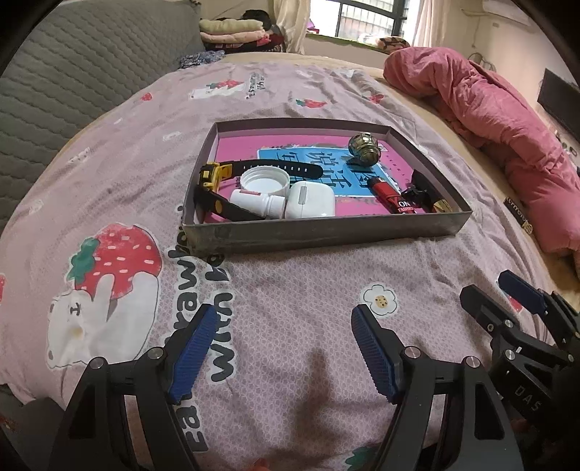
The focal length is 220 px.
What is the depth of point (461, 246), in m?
0.199
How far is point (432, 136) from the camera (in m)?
0.371
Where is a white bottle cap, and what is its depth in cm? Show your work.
Position in the image: (264, 179)
Edges: (241, 175), (289, 183)
Size in pixels = √((289 - 241)² + (183 - 175)²) = 49 px
True size ≈ 5.0 cm
Distance = focal length · true size / size in pixels = 220 · 5.0 / 49 = 22.4 cm
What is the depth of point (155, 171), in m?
0.245
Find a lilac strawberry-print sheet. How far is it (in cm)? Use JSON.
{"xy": [99, 272], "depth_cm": 15.4}
